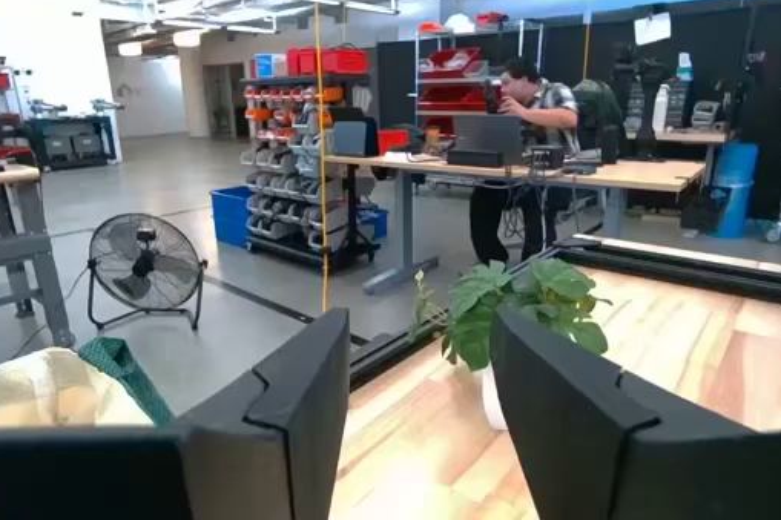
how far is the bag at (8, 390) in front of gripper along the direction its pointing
0.080 metres.

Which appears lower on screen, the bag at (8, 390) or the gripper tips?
The bag at (8, 390).

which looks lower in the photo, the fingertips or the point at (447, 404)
The point at (447, 404).

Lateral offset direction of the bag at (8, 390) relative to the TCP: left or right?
Left.

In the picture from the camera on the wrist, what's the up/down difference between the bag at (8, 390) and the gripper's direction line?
Down by 0.073 metres.

